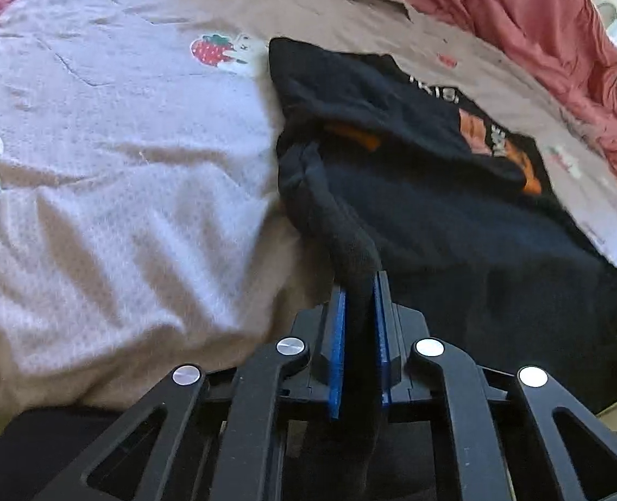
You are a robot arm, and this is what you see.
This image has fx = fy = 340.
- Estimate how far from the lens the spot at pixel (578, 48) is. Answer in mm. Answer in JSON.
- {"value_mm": 615}
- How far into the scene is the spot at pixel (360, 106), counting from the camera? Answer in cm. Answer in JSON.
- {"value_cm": 27.0}
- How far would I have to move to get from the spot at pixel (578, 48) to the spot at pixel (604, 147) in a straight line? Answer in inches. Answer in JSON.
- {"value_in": 12.8}
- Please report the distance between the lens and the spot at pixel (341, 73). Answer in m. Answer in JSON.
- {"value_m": 0.290}
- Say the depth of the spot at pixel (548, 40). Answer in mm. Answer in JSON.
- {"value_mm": 594}
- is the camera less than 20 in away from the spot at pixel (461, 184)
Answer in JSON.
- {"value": true}
